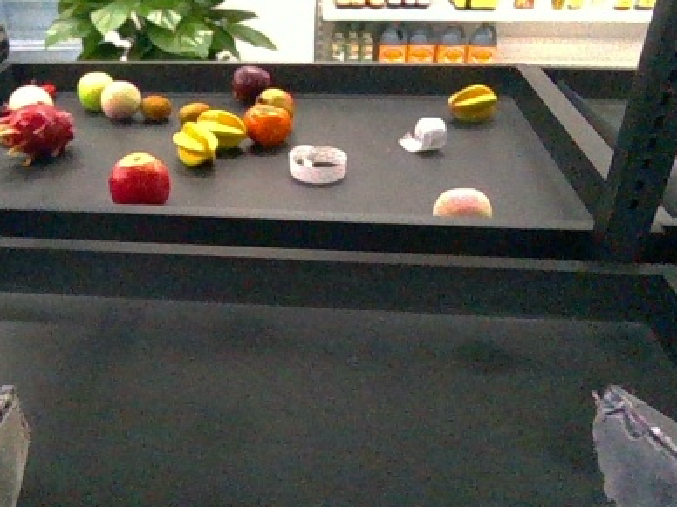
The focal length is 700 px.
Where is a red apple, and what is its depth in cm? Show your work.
Location: (138, 178)
Opposite edges: (110, 178), (170, 178)
Size in the image = 170 - 110 = 60 px
True size ≈ 8.8 cm
Depth = focal length × true size / size in the image = 700 × 8.8 / 60 = 102.7 cm
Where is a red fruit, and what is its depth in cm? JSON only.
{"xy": [37, 131], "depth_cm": 119.5}
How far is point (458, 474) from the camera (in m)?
0.623
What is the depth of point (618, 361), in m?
0.743
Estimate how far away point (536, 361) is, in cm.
74.7
